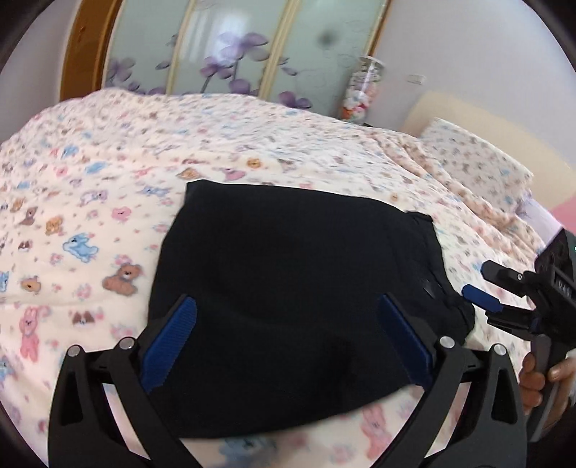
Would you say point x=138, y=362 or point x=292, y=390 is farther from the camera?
point x=292, y=390

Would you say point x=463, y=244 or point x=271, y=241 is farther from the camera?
point x=463, y=244

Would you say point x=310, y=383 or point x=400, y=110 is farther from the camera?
point x=400, y=110

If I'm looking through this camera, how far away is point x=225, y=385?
about 105 millimeters

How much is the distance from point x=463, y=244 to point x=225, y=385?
about 550 millimeters

